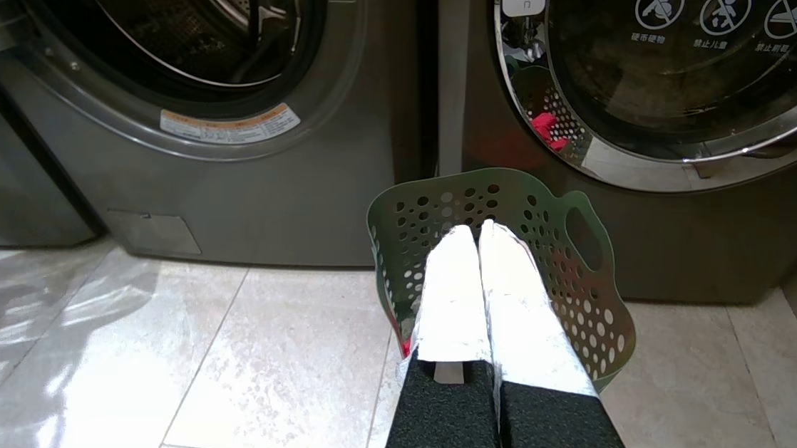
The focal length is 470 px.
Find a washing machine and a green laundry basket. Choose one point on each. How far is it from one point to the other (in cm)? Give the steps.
Washing machine: at (219, 110), depth: about 74.2 cm
Green laundry basket: at (419, 208), depth: about 73.0 cm
Gap in the image plane: about 35.4 cm
Depth gap = 74.2 - 73.0 = 1.2 cm
Total distance = sqrt(gap in the image plane^2 + depth gap^2) = sqrt(35.4^2 + 1.2^2) = 35.4 cm
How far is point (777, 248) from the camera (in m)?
0.789
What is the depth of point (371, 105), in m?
0.693
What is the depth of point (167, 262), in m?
0.979
